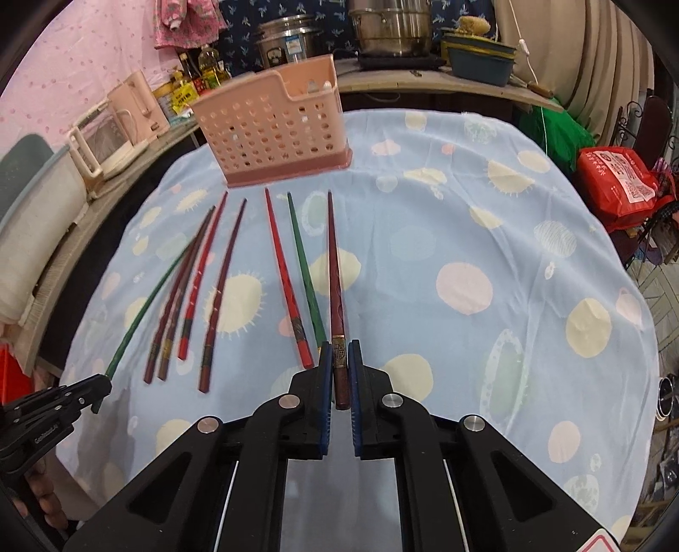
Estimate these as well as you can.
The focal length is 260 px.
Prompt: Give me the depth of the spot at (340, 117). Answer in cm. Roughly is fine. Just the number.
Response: 27

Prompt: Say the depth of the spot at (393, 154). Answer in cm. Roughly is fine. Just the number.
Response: 32

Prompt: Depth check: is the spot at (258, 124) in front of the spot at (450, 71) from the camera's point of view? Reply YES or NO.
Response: YES

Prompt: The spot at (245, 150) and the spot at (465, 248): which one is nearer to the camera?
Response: spot at (465, 248)

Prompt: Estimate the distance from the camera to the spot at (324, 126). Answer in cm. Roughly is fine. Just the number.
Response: 27

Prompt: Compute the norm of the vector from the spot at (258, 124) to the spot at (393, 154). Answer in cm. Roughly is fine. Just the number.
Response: 18

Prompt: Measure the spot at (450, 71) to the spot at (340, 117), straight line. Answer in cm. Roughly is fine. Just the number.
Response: 67

